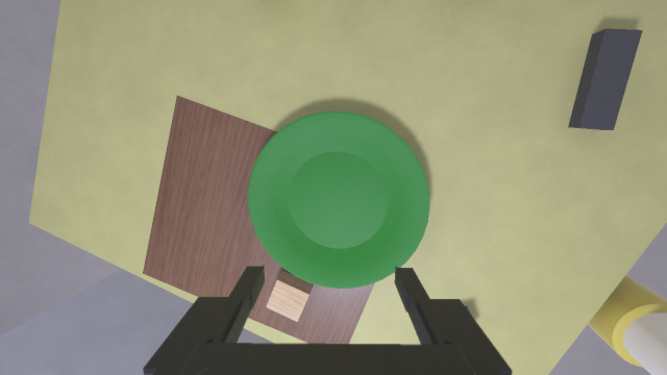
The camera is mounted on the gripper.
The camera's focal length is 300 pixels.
Question: Can you measure the block at pixel (289, 296) to the spot at pixel (450, 42)?
(A) 86.1 centimeters (B) 38.9 centimeters (C) 57.9 centimeters (D) 128.0 centimeters
Answer: (B) 38.9 centimeters

Question: Please tell me the depth of the plate at pixel (339, 199) as seen from the camera.
(A) 294.7 centimeters (B) 40.3 centimeters (C) 151.9 centimeters (D) 78.3 centimeters
Answer: (B) 40.3 centimeters

Question: i need the depth for the block at pixel (289, 296)
(A) 70.9 centimeters (B) 119.3 centimeters (C) 200.7 centimeters (D) 42.1 centimeters
Answer: (D) 42.1 centimeters

Question: If you measured straight from the spot at pixel (473, 132) to the plate at pixel (339, 199) with a ruler, what would you get?
(A) 18.9 centimeters (B) 10.6 centimeters
Answer: (A) 18.9 centimeters

